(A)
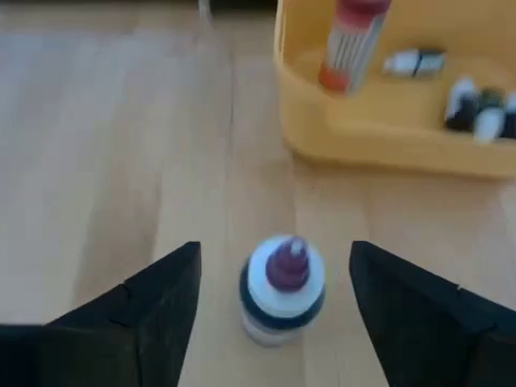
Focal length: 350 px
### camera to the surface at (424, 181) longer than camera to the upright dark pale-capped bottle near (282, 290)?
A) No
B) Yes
B

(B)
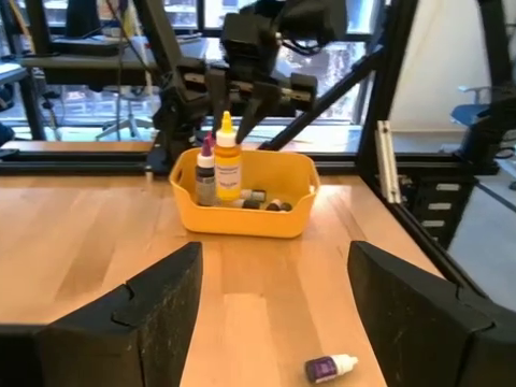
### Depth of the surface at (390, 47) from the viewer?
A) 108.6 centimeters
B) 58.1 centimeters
B

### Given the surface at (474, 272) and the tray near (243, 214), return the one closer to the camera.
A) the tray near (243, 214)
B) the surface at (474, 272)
A

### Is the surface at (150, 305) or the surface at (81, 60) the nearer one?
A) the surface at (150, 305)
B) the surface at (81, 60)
A

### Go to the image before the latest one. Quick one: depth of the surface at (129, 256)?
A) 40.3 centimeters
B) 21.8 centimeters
B

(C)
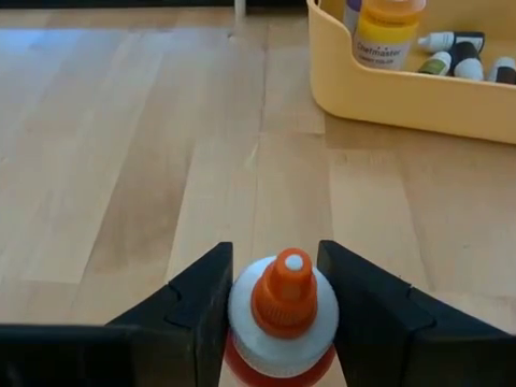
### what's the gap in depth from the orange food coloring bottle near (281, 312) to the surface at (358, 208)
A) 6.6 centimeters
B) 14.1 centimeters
B

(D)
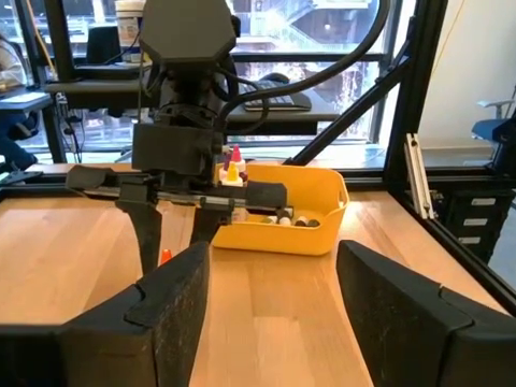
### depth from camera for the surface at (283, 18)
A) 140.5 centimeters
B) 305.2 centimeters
B

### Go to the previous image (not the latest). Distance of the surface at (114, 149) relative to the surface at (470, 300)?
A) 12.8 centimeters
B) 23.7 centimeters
B

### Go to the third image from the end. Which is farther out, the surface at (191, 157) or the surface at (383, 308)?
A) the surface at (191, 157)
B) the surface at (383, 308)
A

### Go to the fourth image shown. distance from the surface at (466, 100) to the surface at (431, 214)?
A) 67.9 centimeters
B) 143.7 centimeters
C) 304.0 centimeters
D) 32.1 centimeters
C

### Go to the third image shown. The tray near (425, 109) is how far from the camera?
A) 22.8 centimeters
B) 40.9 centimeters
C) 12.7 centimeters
A

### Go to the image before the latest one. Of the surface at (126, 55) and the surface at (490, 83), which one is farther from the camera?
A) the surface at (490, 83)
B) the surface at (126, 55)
B

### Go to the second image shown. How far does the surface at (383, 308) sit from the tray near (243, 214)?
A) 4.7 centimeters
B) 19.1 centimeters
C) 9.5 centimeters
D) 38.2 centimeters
D

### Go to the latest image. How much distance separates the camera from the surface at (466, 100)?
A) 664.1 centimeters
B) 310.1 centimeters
B

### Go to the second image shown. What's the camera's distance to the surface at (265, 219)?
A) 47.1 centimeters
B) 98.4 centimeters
A

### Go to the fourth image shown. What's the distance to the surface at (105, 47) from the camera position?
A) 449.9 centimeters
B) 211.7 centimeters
B

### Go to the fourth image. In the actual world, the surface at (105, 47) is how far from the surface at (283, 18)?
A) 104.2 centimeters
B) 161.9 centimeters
B

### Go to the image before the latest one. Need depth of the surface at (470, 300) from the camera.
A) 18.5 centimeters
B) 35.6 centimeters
A

